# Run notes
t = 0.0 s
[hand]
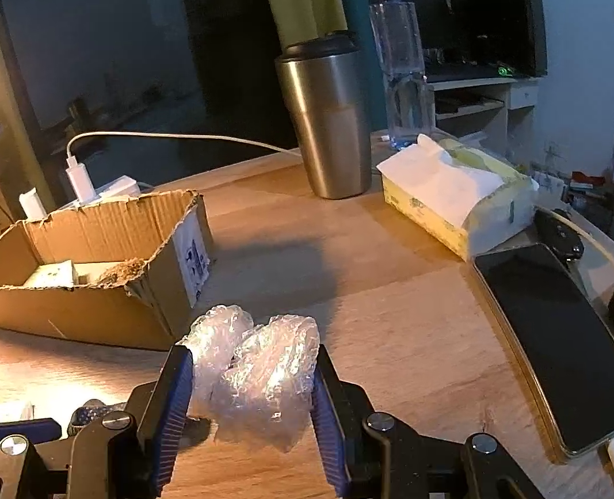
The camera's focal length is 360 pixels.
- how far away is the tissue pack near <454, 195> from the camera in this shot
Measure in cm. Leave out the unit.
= 24.8
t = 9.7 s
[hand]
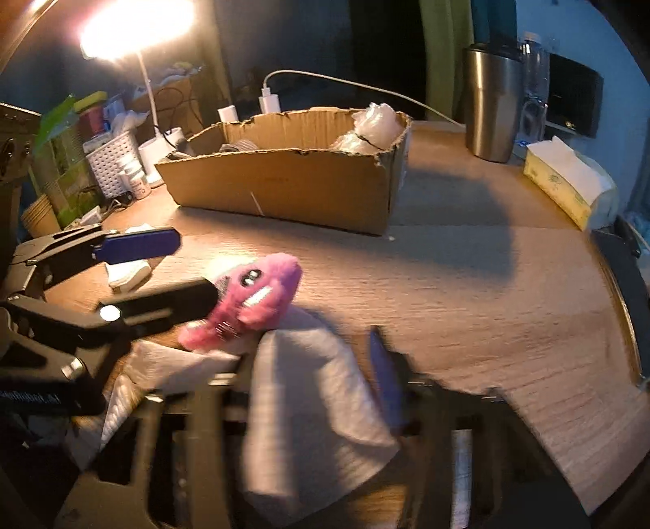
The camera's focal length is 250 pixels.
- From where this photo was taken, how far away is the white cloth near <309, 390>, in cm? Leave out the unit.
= 10.4
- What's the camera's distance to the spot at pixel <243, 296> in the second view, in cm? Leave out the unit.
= 11.1
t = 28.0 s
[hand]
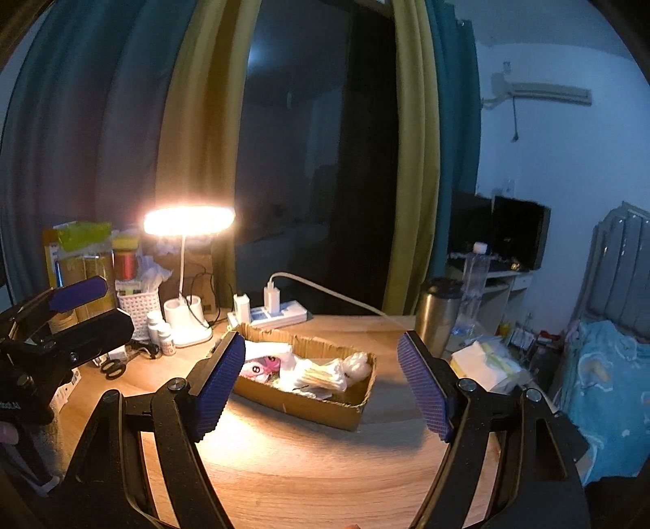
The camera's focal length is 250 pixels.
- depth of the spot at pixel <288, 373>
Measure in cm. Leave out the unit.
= 35.9
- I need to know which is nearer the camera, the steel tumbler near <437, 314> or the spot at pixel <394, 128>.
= steel tumbler near <437, 314>
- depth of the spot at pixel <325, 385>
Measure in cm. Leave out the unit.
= 31.8
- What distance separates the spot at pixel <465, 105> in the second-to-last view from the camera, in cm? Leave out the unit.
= 24.9
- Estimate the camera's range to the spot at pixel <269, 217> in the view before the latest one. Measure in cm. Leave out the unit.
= 22.4
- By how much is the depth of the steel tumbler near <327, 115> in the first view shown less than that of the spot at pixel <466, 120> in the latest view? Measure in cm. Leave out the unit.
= 87.8
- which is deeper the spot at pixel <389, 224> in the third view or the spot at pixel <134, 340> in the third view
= spot at pixel <389, 224> in the third view
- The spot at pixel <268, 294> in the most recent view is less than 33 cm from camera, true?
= Nope
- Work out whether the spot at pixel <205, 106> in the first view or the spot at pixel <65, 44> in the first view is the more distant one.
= spot at pixel <205, 106> in the first view
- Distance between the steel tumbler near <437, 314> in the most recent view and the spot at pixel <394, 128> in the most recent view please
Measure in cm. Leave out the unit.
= 95.8
